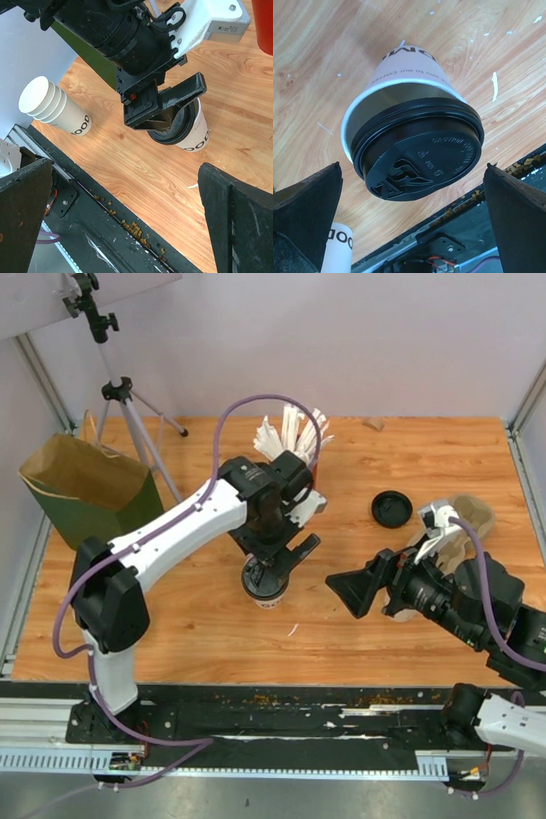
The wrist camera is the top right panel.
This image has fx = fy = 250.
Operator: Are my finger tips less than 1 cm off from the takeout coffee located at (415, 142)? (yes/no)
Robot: no
